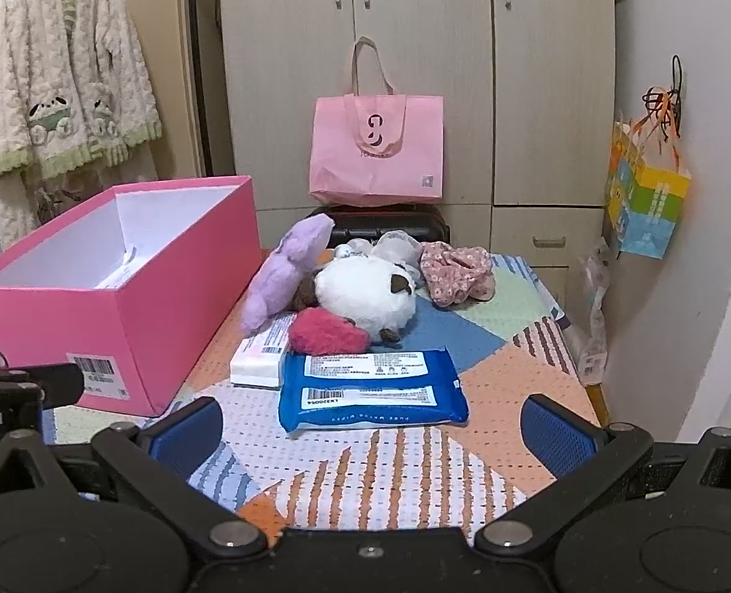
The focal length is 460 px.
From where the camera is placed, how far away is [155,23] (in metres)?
1.098

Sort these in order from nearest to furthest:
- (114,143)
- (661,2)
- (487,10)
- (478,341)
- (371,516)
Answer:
(371,516) → (478,341) → (661,2) → (487,10) → (114,143)

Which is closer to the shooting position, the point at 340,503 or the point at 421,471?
the point at 340,503

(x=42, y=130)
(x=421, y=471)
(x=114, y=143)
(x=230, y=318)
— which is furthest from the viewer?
(x=114, y=143)

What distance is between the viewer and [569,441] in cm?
10.2

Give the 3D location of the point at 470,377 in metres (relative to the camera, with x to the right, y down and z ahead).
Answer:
(0.081, 0.063, 0.349)

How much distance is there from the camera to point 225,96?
1225mm

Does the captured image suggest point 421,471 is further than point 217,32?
No

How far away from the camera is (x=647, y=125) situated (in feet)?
2.603

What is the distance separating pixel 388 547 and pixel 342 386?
0.263 m

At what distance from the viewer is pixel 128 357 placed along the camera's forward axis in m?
0.284

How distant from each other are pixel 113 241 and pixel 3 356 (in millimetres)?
260

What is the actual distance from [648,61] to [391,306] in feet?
3.210

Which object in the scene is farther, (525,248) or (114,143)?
(525,248)

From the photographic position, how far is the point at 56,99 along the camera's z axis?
0.856 metres

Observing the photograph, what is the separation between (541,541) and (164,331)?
322 mm

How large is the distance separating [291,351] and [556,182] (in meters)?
1.043

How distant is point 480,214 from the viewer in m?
1.220

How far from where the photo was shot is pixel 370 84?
3.541 ft

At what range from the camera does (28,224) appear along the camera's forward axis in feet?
2.986

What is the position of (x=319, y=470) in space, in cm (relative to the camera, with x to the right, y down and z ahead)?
(-2.9, 10.8, 27.3)

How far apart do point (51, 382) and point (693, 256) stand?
0.935m

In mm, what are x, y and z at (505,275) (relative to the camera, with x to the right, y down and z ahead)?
(158, -24, 508)
